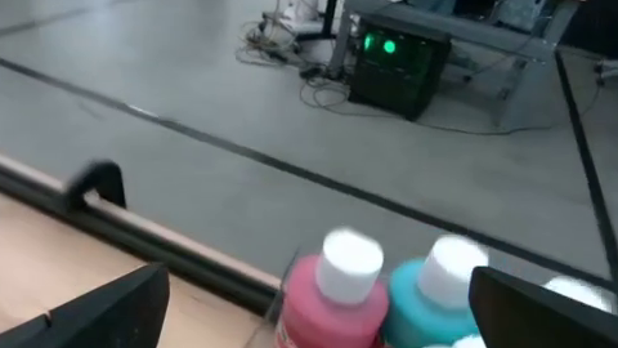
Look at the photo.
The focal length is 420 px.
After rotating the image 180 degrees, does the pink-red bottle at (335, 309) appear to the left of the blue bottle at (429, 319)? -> no
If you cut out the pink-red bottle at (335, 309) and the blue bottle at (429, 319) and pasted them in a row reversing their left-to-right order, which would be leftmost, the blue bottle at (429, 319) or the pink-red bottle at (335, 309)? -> the blue bottle
